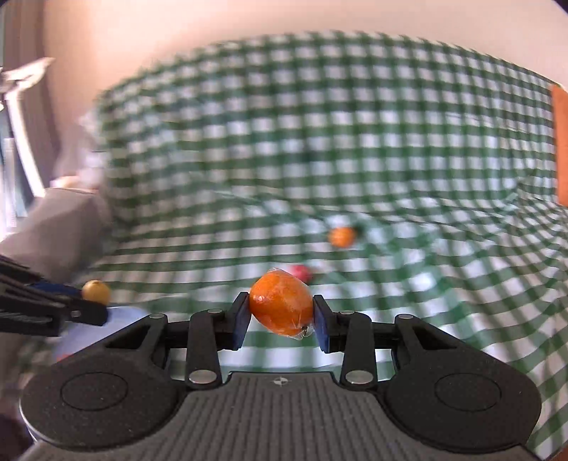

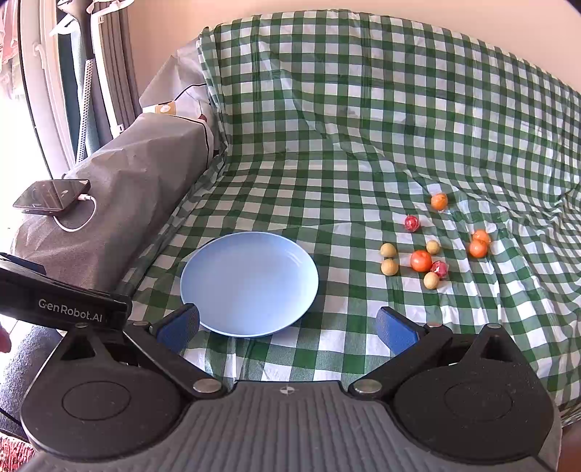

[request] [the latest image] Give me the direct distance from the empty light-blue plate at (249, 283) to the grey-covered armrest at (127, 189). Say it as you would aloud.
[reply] Twenty-five centimetres.
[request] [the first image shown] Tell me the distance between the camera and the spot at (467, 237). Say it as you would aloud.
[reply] Forty centimetres.
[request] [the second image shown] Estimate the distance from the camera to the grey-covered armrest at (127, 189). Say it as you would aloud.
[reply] Thirty-seven centimetres.
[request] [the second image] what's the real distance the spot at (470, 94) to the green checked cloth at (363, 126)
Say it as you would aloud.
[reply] Thirty-three centimetres.
